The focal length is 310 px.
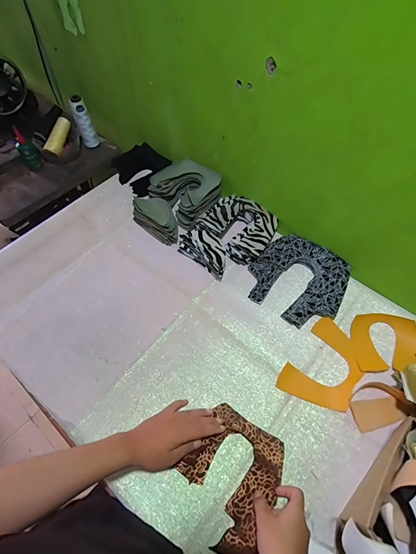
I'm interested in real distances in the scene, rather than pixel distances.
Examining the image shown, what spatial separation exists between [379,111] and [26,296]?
2.415 ft

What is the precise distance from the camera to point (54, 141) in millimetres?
879

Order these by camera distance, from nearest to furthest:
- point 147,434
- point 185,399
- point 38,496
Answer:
point 38,496
point 147,434
point 185,399

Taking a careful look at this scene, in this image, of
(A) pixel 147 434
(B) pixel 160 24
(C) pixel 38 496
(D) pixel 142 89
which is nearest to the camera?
(C) pixel 38 496

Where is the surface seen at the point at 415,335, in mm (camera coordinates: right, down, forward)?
(397, 112, 591)

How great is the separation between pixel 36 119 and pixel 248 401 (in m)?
1.078

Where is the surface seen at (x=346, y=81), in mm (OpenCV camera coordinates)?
(198, -281, 444)

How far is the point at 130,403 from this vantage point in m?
0.548

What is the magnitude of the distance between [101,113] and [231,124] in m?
0.579

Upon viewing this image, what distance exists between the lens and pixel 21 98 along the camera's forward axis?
2.827 feet

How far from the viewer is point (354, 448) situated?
0.506 m

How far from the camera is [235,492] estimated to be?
1.546ft

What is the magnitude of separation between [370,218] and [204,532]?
579mm

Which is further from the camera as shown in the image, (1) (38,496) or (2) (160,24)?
(2) (160,24)

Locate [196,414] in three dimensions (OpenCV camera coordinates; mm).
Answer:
(-19, 227, 512)

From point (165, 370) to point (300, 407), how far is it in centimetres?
25.0

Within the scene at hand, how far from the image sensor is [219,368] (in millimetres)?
580

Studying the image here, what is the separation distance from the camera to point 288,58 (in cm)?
48.0

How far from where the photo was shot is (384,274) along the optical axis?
0.620m

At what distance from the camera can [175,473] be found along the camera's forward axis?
492 millimetres

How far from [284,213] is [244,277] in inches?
7.05

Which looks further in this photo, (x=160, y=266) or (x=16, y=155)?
(x=16, y=155)
